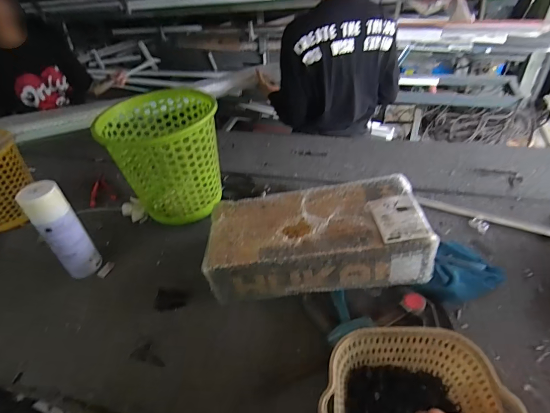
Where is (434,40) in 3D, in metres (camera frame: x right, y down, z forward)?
(0.987, -1.023, 2.061)

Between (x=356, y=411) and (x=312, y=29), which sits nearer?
(x=356, y=411)

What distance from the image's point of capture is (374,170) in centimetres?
91.9

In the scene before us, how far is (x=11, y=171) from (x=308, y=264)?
0.762m

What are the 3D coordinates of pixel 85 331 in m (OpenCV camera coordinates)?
(-0.344, 0.227, 0.606)

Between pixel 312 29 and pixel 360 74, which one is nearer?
pixel 312 29

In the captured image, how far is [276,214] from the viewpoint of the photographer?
607mm

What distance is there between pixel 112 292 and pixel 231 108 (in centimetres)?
170.6

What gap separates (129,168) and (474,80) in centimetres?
260.6

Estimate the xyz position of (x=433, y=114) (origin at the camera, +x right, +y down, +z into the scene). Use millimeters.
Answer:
(960, -556, 2025)

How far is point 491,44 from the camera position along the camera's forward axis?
6.642 feet

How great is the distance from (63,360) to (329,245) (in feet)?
1.589

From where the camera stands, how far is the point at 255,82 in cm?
140.5

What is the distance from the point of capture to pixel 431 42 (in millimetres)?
2066

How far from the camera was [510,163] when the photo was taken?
2.920 ft

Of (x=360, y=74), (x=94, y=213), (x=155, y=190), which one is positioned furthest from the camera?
(x=360, y=74)

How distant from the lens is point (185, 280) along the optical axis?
0.662 m

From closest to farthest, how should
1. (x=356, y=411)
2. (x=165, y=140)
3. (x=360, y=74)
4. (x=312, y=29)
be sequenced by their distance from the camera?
1. (x=356, y=411)
2. (x=165, y=140)
3. (x=312, y=29)
4. (x=360, y=74)

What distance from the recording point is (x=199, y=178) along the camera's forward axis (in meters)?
0.726

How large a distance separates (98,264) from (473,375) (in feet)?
2.289

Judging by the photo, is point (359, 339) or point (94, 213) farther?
point (94, 213)

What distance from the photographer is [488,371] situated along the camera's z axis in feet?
1.333

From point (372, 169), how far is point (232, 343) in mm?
605
